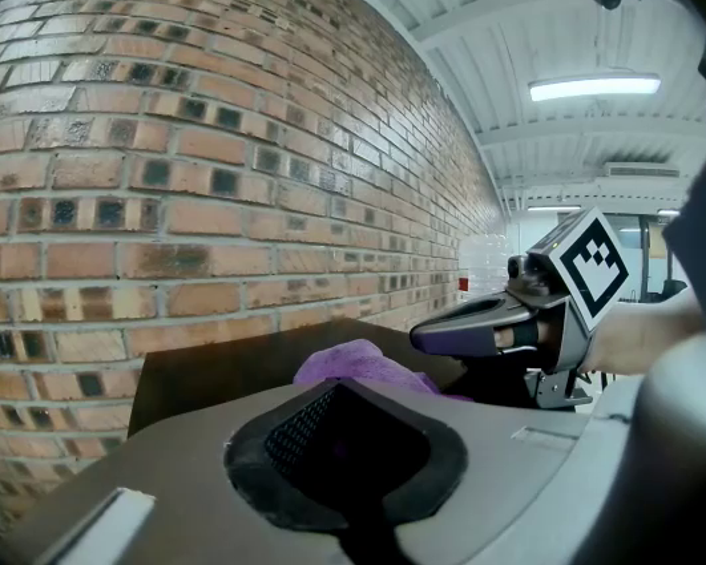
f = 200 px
In this image, the depth of point (330, 270) is roughly seventeen inches.
The distance between the lens and point (303, 237) is fifteen inches.
In this photo, of point (406, 294) and point (431, 99), the more distant one is point (431, 99).
Seen from the camera, point (404, 113) lies at a depth of twenty-five inches.
Going straight from point (431, 99) to point (303, 237) covers forty-eight inches.
